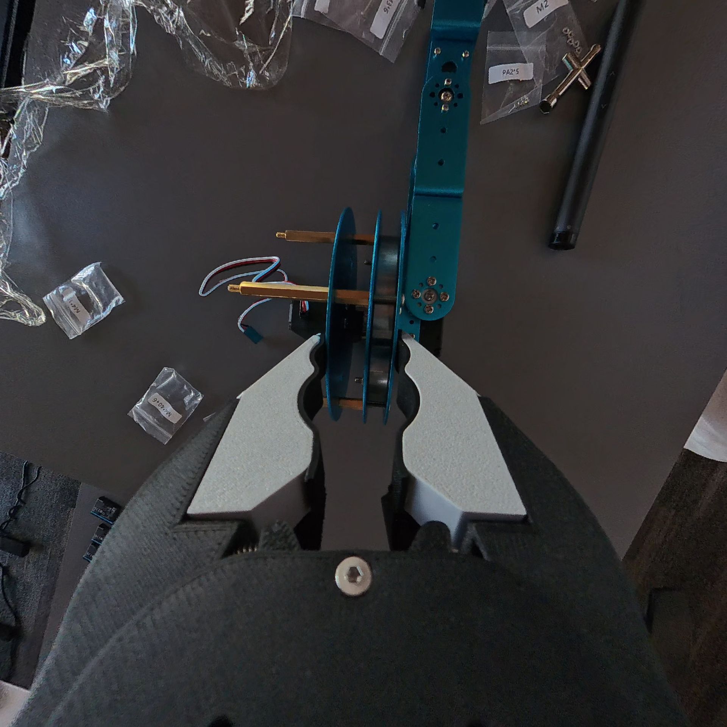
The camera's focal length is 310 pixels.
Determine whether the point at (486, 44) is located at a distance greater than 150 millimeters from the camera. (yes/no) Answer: yes
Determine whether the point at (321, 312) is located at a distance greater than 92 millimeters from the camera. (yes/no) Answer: yes
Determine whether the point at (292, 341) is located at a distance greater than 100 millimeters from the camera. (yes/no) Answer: yes
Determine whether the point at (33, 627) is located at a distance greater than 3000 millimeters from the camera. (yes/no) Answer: no
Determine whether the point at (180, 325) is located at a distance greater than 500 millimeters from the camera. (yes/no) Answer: no
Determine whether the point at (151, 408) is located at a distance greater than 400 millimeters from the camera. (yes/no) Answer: no
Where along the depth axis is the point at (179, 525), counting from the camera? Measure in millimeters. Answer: 61 millimeters
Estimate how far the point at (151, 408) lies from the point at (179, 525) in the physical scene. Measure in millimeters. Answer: 245 millimeters
